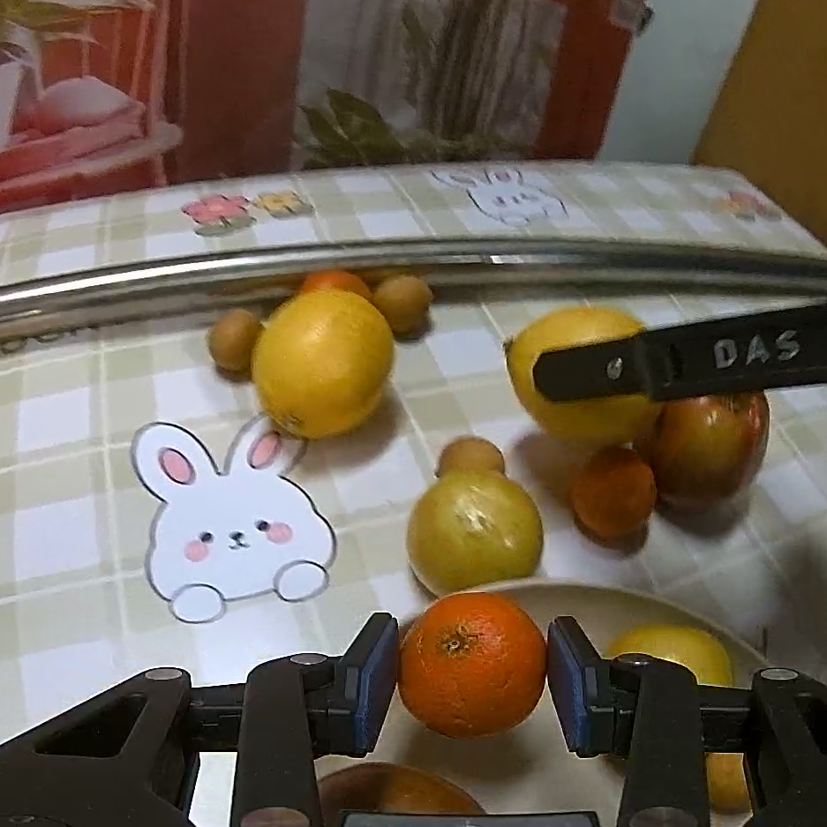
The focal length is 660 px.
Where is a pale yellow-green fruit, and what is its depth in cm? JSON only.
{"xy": [475, 529], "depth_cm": 21.3}
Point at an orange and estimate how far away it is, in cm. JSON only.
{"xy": [473, 677], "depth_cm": 12.7}
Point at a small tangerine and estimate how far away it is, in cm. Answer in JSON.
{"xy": [614, 493], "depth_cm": 25.2}
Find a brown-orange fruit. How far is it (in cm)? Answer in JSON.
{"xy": [398, 789], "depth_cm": 13.4}
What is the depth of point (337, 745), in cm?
9.8
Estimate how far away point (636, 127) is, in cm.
99.3
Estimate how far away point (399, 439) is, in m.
0.279
